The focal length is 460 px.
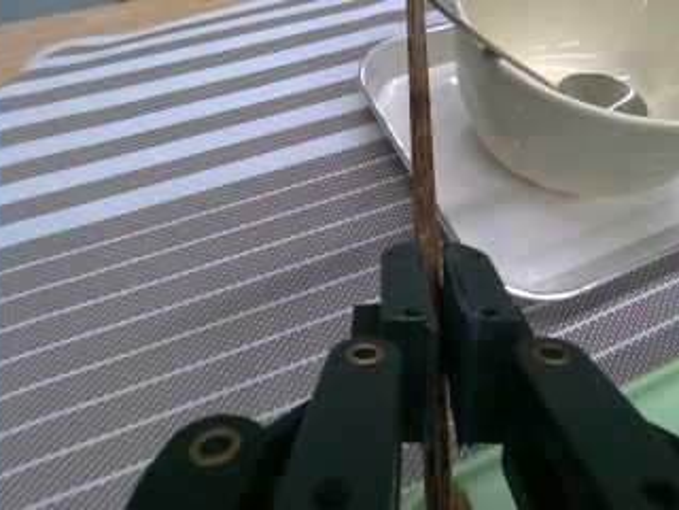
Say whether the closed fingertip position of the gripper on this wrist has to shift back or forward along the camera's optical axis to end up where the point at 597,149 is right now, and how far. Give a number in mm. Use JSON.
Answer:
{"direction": "forward", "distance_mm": 27}

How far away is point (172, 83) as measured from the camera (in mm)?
243

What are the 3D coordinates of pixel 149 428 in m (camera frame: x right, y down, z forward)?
(-0.062, 0.057, 0.157)

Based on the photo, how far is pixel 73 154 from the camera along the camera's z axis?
0.22m

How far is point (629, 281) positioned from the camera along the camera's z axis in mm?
170

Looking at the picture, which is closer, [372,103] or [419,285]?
[419,285]

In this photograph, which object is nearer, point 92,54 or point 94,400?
point 94,400

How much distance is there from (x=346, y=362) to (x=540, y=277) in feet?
0.43

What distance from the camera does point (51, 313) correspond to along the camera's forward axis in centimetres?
18.1

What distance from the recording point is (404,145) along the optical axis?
0.21 m

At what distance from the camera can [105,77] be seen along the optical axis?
0.816 ft

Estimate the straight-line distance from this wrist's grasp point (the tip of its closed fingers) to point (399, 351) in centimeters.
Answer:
4.6

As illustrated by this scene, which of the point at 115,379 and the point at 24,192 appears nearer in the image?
the point at 115,379

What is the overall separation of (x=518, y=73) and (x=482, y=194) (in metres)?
0.07

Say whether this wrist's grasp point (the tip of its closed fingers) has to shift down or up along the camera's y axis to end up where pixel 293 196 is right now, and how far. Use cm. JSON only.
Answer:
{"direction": "up", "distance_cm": 3.3}

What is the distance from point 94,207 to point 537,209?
0.19 meters

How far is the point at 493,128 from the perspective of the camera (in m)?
0.17

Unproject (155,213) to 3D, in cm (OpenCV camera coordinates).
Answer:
(-7.6, -1.7, 20.1)

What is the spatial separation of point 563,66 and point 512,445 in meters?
0.20

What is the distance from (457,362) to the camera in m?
0.08

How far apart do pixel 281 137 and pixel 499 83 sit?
0.11m

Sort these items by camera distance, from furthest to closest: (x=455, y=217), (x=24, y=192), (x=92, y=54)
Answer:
(x=92, y=54), (x=24, y=192), (x=455, y=217)

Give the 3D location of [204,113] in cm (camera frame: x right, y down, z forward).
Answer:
(-6.5, -6.9, 23.0)

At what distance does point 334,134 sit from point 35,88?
156 millimetres

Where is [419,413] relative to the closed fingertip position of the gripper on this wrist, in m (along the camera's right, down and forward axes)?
(-0.008, 0.019, -0.037)

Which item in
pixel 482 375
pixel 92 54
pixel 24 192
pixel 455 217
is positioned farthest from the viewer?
pixel 92 54

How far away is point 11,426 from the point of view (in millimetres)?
161
